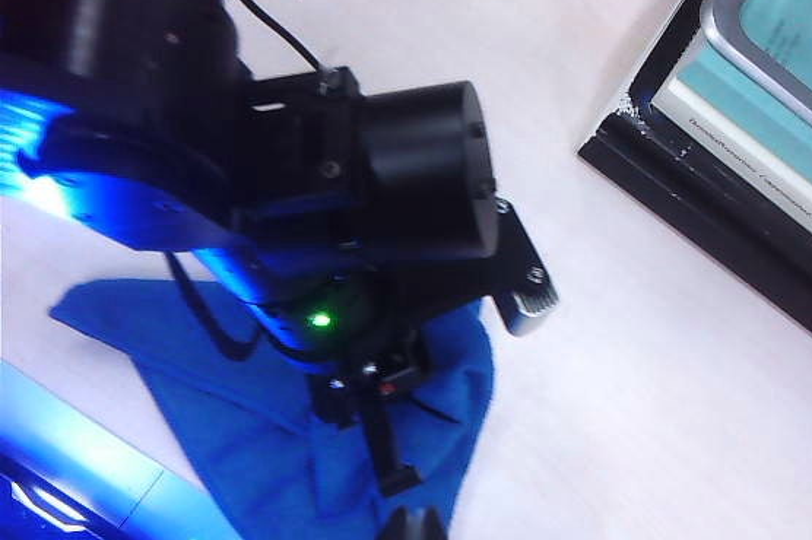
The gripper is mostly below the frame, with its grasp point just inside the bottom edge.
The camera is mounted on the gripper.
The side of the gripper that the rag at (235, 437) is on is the left.
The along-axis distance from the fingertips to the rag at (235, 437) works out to 190mm.
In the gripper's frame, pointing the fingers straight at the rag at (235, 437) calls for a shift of 124mm to the left and 187mm down.
